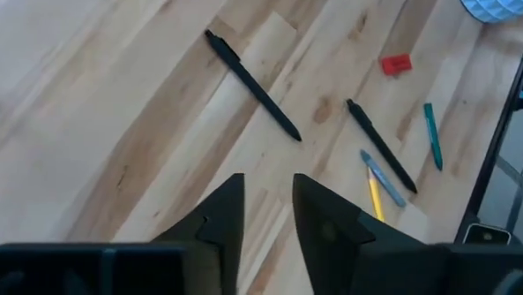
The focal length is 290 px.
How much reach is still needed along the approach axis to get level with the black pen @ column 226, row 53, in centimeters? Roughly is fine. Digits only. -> 20
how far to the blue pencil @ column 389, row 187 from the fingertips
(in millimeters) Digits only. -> 282
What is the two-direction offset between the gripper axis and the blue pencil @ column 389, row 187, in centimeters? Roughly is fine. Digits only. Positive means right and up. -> (16, -12)
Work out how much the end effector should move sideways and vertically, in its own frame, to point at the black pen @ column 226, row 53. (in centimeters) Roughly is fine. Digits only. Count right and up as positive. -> (-3, 4)
